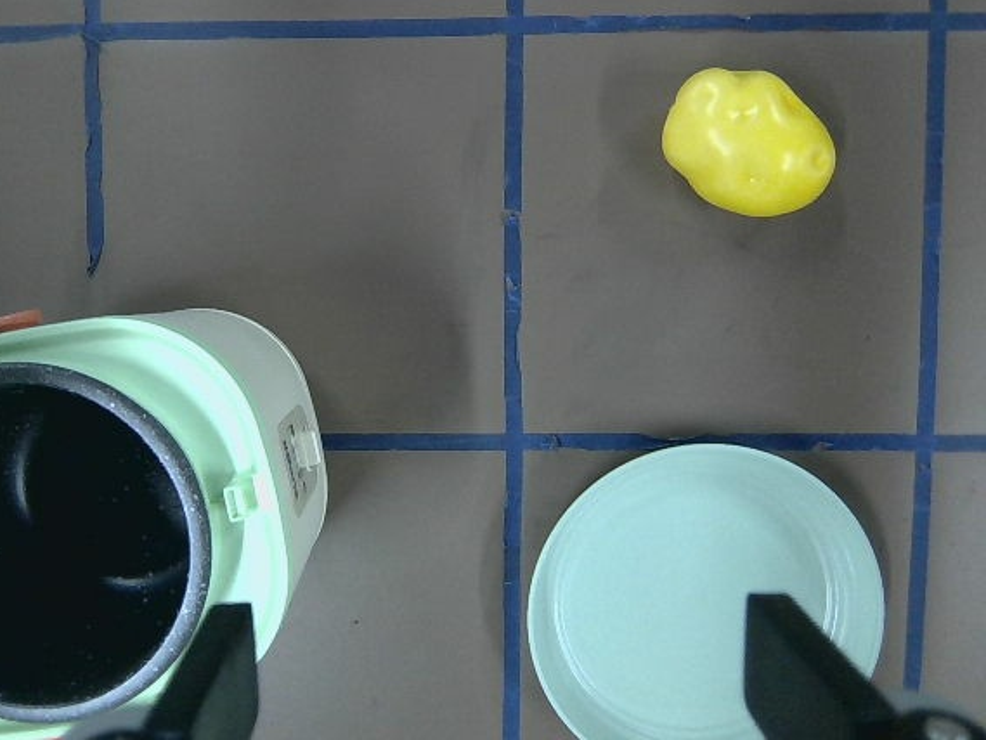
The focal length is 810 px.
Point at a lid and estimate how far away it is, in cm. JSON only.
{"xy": [648, 567], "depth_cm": 47.2}
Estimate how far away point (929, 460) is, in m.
0.469
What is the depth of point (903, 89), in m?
0.455
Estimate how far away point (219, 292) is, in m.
0.475
